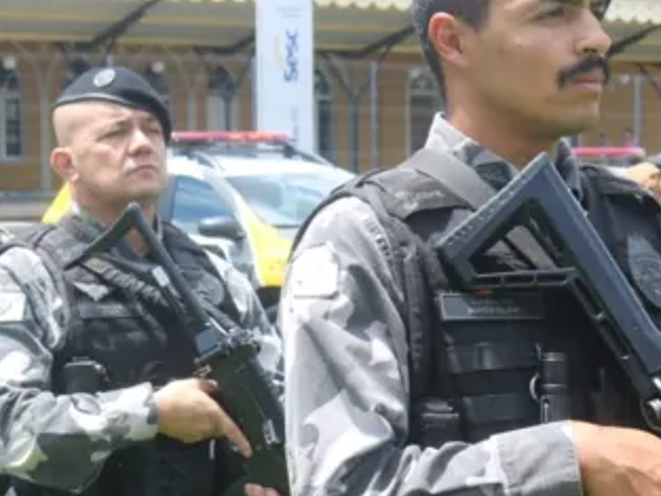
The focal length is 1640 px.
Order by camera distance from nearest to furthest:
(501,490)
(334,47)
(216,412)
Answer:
(501,490) < (216,412) < (334,47)

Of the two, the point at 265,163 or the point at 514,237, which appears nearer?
the point at 514,237

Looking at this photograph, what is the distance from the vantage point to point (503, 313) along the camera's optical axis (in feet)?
7.10

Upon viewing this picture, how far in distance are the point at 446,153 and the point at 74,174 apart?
5.28 feet

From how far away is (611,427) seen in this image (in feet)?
6.83

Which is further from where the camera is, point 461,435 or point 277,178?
point 277,178

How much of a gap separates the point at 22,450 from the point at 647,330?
160cm

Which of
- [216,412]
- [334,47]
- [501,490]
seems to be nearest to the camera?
[501,490]

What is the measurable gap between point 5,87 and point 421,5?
80.1 ft

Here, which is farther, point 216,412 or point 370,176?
point 216,412

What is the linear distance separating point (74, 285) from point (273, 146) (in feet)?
31.8

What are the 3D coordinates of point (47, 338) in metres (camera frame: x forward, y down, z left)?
(3.49, 0.20, 0.61)

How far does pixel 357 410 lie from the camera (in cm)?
205

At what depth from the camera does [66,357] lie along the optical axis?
3.49m

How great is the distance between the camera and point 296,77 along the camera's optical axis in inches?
676

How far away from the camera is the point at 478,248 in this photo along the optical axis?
2.13 meters

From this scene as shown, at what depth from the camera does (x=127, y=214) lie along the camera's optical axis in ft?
11.6

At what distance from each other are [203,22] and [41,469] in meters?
20.5

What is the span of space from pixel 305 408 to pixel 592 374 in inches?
15.7

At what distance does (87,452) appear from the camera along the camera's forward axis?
10.7 feet

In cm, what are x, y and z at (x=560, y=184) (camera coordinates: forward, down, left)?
(216, -8, -30)

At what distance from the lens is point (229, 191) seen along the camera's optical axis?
11.6m

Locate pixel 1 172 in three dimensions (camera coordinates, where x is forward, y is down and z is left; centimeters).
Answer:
(2636, -124, 535)
